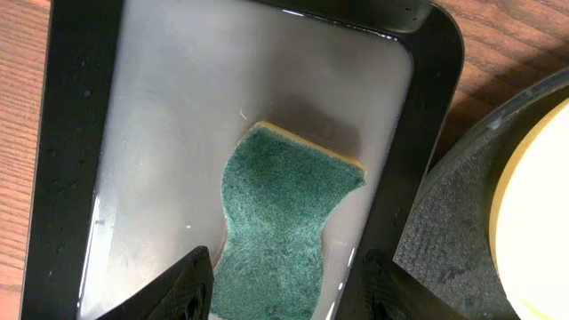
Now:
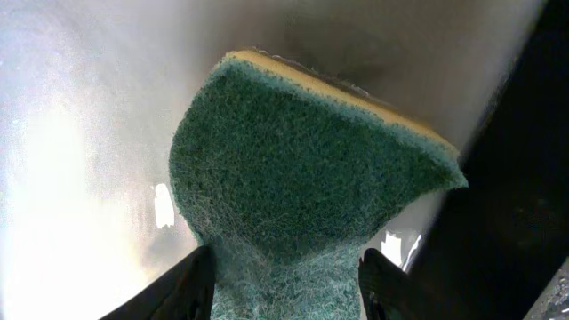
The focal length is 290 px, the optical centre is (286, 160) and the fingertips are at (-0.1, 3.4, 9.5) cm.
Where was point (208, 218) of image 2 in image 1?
[239, 207]
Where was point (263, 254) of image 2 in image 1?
[269, 224]
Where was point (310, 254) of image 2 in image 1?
[294, 225]
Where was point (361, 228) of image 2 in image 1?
[320, 211]
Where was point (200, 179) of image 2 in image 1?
[238, 184]
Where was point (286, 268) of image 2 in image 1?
[281, 233]
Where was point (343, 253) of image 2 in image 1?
[312, 227]
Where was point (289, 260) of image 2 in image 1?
[283, 227]
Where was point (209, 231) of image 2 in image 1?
[238, 215]
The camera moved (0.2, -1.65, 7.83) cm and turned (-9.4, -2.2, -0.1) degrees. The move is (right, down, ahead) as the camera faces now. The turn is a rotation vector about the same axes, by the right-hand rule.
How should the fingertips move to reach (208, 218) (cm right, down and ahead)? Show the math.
Same point in image 1: (239, 207)
Lens distortion: small
Without the rotation = (239, 207) rotated by (9.4, 2.2, 0.1) degrees = (251, 159)
Disparity in y = 159 - 218 = -59 px
Pixels from centre = 159 - 160 = -1 px
Depth = (focal length · move down - pixels from centre · move ahead) / disparity = (290 · (-1.65) - (-1) · 7.83) / (-59) = (-478.5 - (-7.83)) / (-59) = -470.67 / (-59) = 8.0 cm
Right of the camera = (x - centre x) · depth / focal length = (208 - 286) · 8.0 / 290 = -2.2 cm
Down from the camera = (y - centre y) · depth / focal length = (218 - 160) · 8.0 / 290 = 1.6 cm
Offset = (right, down, depth) - fingertips = (-2.2, 1.6, 8.0) - (-0.1, 3.4, 9.5) = (-2.1, -1.8, -1.5) cm
Between the fingers? no
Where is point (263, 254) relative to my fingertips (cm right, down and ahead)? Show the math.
Same point in image 1: (269, 224)
Lens distortion: small
Without the rotation = (269, 224) rotated by (9.4, 2.2, 0.1) degrees = (280, 175)
Disparity in y = 175 - 254 = -79 px
Pixels from centre = 175 - 160 = 15 px
Depth = (focal length · move down - pixels from centre · move ahead) / disparity = (290 · (-1.65) - 15 · 7.83) / (-79) = (-478.5 - 117.45) / (-79) = -595.95 / (-79) = 7.5 cm
Right of the camera = (x - centre x) · depth / focal length = (263 - 286) · 7.5 / 290 = -0.6 cm
Down from the camera = (y - centre y) · depth / focal length = (254 - 160) · 7.5 / 290 = 2.4 cm
Offset = (right, down, depth) - fingertips = (-0.6, 2.4, 7.5) - (-0.1, 3.4, 9.5) = (-0.5, -1.0, -2.0) cm
Between the fingers? maybe
